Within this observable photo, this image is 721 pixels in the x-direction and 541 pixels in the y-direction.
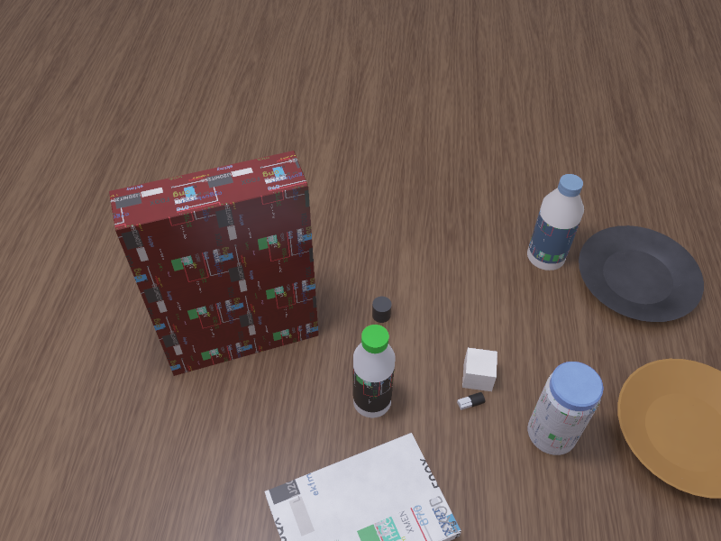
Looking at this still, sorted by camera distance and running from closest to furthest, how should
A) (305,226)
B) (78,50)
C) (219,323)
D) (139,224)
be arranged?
(139,224) → (305,226) → (219,323) → (78,50)

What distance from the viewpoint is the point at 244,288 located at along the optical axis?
82.4 cm

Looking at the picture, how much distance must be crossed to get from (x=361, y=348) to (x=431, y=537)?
0.221m

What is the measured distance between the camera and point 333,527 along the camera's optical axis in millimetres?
780

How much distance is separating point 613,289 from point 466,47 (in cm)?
60.5

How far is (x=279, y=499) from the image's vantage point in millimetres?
799

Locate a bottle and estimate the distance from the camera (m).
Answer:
(373,372), 0.796 m

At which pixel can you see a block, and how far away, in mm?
(479, 369), 882 mm

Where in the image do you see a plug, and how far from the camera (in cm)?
(471, 400), 88.2 cm

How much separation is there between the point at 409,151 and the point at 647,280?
42.8cm

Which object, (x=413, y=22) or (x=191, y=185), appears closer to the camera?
(x=191, y=185)

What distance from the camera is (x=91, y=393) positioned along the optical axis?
898 millimetres

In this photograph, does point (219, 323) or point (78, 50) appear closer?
point (219, 323)

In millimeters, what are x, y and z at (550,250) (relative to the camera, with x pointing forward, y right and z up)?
(994, 268, 29)

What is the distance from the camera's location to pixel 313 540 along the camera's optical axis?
77.1cm

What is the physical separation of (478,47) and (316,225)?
55.0 cm

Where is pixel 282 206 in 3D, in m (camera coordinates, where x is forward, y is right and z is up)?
(0.739, -0.082, 0.067)

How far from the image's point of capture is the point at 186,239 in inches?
28.71

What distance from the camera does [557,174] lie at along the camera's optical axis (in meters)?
1.151

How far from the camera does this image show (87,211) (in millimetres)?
1091

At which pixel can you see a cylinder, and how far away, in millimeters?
(381, 309), 950 millimeters
